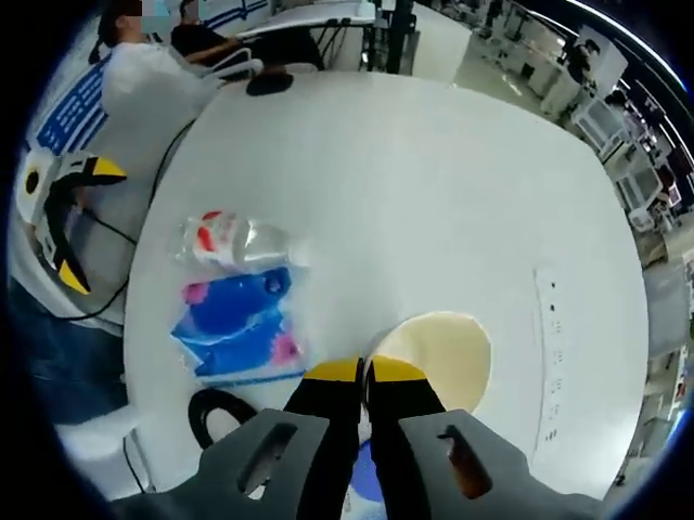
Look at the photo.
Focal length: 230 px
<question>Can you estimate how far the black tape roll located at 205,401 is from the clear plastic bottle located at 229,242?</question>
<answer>About 6.7 in.</answer>
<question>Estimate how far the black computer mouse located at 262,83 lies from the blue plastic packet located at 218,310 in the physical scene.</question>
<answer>About 17.0 in.</answer>
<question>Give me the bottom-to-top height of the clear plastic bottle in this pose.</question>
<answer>About 2.2 in.</answer>
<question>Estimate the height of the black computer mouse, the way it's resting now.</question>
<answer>About 1.0 in.</answer>
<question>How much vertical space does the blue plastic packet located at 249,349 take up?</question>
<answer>About 1.6 in.</answer>
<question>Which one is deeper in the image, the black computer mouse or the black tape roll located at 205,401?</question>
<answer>The black computer mouse.</answer>
